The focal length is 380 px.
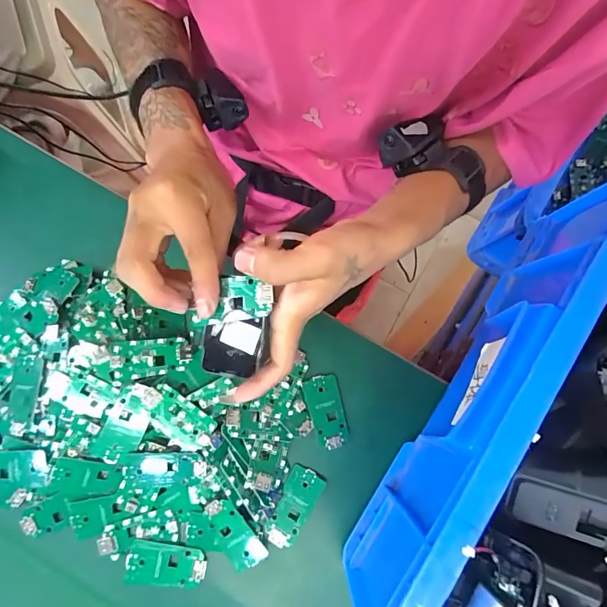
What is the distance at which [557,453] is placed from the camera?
0.818ft

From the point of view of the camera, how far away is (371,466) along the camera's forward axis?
0.349 meters

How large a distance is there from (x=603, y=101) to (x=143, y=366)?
40.6 centimetres

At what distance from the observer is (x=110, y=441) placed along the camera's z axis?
1.017 feet

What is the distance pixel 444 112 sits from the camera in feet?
1.091

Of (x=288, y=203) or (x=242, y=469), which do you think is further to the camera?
(x=288, y=203)

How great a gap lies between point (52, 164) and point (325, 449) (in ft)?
1.524

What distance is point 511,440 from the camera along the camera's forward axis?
221mm

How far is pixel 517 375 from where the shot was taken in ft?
0.779

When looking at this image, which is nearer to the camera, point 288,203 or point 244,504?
point 244,504

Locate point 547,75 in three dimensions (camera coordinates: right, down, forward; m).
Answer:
(0.154, -0.145, 0.239)

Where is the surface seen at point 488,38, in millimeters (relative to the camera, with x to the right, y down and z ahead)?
(112, -160, 228)

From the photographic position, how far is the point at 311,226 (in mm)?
446

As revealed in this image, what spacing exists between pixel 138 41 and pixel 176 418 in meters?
0.334

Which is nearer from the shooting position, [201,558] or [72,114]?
[201,558]

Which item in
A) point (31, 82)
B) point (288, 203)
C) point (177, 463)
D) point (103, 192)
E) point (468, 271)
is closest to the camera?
point (177, 463)

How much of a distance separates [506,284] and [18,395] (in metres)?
0.448

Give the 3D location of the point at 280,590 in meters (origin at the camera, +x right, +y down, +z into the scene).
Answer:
(-0.020, 0.249, 0.342)

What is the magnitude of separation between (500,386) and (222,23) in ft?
1.083

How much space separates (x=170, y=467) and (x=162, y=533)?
62 millimetres

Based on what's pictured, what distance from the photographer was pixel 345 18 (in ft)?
0.759

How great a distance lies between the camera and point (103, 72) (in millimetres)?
1128

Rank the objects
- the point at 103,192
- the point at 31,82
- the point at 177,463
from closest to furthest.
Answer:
1. the point at 177,463
2. the point at 103,192
3. the point at 31,82
